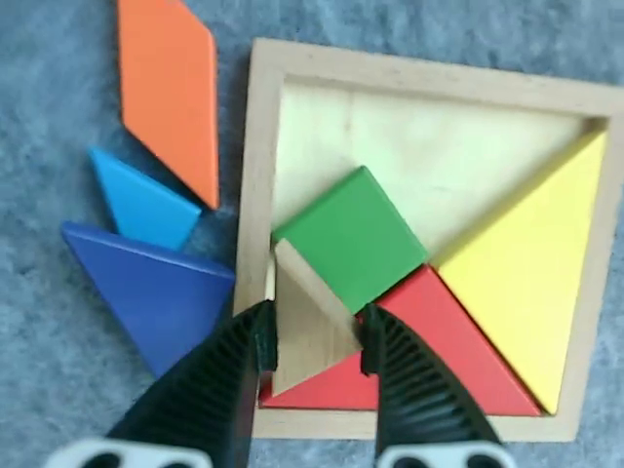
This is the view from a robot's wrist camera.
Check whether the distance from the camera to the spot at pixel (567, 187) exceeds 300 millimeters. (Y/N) N
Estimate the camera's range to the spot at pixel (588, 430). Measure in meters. I'd estimate 0.17 meters.
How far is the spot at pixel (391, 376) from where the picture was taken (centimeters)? About 9 centimeters.
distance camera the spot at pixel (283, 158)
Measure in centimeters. Approximately 13 centimeters.
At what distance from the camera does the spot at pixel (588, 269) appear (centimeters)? Roughly 14 centimeters.
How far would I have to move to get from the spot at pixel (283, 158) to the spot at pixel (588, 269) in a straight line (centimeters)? I'd say 11 centimeters.
